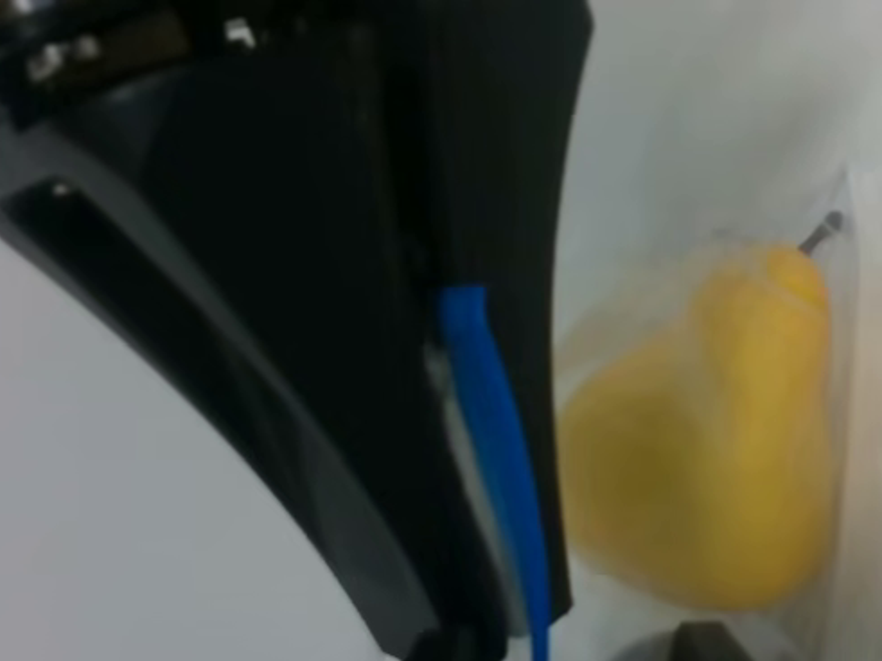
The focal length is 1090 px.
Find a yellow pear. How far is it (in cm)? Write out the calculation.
Position in the image: (694, 444)
Edges: (691, 303), (702, 606)
Size in the image = sqrt((702 - 691)^2 + (606 - 303)^2) = 303 px
Real size ≈ 6.6 cm
Depth = focal length * real size / size in the image = 1090 * 6.6 / 303 = 23.7 cm
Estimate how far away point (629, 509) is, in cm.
23.0
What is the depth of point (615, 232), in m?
0.32
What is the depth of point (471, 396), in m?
0.10
